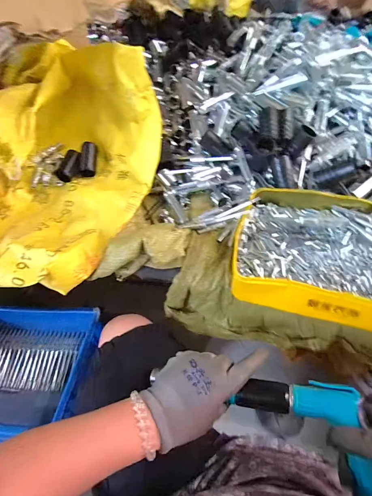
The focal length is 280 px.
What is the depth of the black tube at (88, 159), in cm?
54.6
